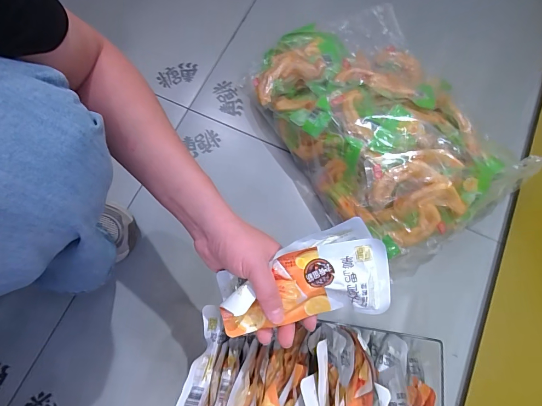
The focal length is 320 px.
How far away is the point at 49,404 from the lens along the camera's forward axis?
0.486 metres

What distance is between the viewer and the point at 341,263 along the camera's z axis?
30.6cm

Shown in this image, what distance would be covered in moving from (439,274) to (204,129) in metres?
0.498

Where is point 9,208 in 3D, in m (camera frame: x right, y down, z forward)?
(-0.127, 0.003, 0.157)

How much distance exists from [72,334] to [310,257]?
433 millimetres

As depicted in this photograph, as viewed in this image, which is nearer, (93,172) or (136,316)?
(93,172)

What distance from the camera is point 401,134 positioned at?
1.640 feet

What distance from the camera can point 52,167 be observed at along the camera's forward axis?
169 millimetres

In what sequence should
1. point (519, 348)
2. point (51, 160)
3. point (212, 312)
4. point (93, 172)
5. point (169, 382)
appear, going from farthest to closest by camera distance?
point (519, 348)
point (169, 382)
point (212, 312)
point (93, 172)
point (51, 160)

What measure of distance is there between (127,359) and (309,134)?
1.494 ft

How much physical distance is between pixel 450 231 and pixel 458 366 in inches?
8.53

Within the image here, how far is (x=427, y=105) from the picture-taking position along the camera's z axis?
1.757 feet

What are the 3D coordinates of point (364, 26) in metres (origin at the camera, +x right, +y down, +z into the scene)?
(0.196, -0.371, 0.682)

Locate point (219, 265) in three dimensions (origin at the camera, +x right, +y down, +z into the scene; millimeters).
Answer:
(-53, 65, 334)

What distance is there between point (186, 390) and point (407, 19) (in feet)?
3.608

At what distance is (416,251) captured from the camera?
0.533 meters

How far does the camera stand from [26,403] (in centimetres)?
48.5

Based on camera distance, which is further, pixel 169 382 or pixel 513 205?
pixel 513 205

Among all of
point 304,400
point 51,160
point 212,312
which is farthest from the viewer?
point 212,312

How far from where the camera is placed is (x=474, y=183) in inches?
19.41

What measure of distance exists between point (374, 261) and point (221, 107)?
1.506ft

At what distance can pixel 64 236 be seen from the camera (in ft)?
0.661

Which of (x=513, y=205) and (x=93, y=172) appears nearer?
(x=93, y=172)
